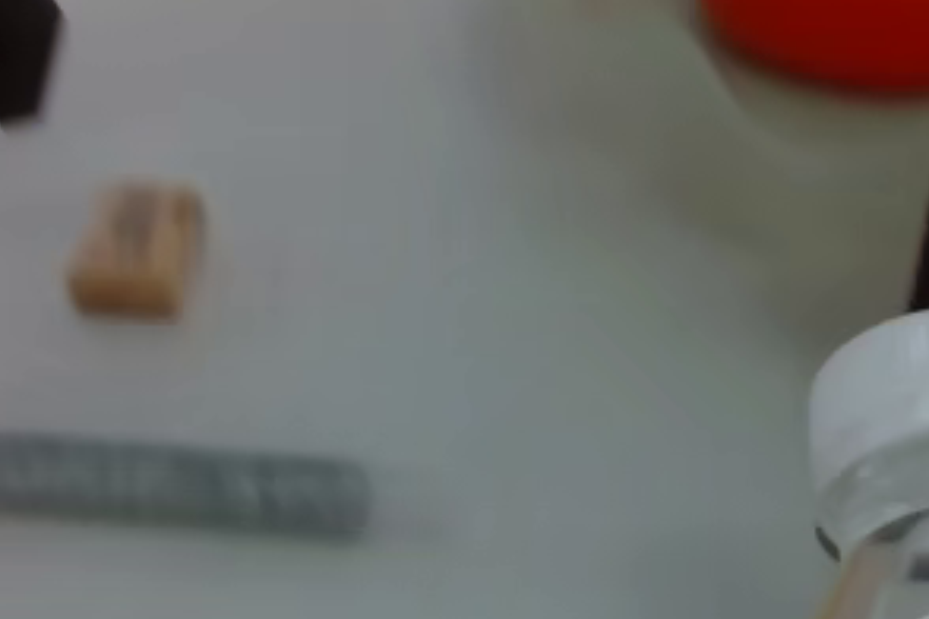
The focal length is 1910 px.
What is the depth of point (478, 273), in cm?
42.5
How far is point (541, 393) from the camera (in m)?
0.398
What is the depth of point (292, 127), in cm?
45.9
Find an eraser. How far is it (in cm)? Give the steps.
Position in the image: (137, 247)
Edge pixels: (76, 243), (199, 257)
Apparent span = sqrt((199 - 76)**2 + (257 - 243)**2) = 124 px
Physical span ~ 2.5 cm
Distance = focal length * physical span / apparent span = 1910 * 2.5 / 124 = 38.5 cm
